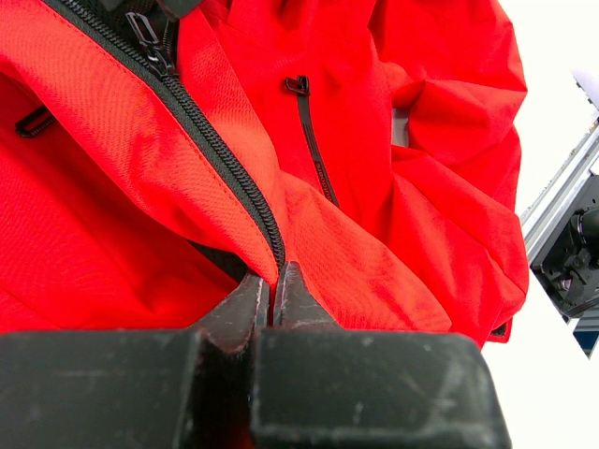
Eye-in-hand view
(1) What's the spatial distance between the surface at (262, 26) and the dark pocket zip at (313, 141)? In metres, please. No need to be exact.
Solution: My estimate is 0.09 metres.
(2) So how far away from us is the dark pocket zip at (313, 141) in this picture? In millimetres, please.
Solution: Roughly 277 millimetres from the viewpoint.
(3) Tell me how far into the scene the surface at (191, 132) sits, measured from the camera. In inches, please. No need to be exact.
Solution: 5 inches from the camera.
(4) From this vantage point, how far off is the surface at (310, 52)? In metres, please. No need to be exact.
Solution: Depth: 0.28 metres.
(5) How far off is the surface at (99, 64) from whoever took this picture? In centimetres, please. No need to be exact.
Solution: Roughly 13 centimetres from the viewpoint.
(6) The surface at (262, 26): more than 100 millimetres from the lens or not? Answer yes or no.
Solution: yes
